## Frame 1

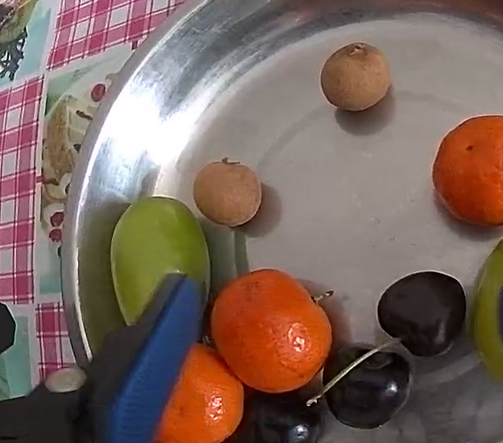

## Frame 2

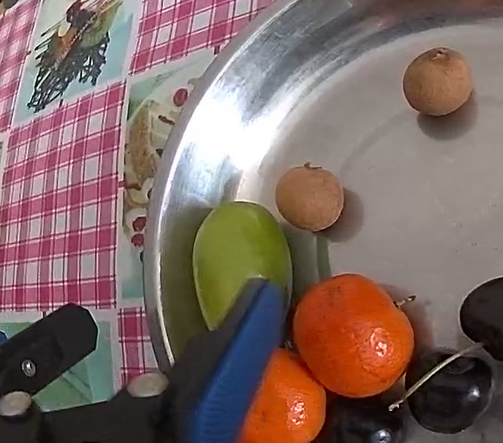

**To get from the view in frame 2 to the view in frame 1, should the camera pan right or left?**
Right.

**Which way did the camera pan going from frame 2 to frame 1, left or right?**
Right.

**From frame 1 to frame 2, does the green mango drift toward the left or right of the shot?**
Right.

